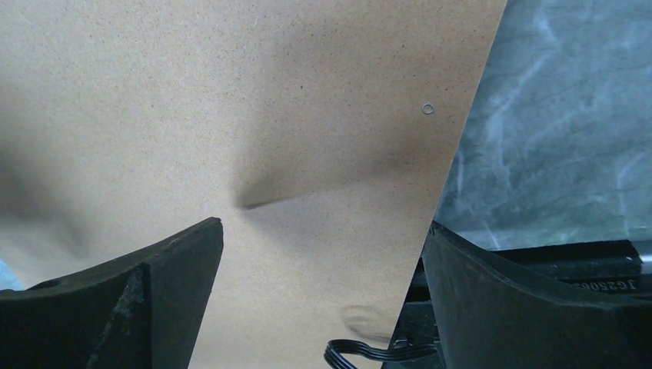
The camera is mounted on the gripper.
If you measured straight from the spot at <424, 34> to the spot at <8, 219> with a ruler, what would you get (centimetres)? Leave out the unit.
29

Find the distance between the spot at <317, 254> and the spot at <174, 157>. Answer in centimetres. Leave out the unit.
8

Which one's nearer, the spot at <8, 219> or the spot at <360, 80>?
spot at <360, 80>

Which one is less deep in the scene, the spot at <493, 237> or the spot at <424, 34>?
spot at <424, 34>

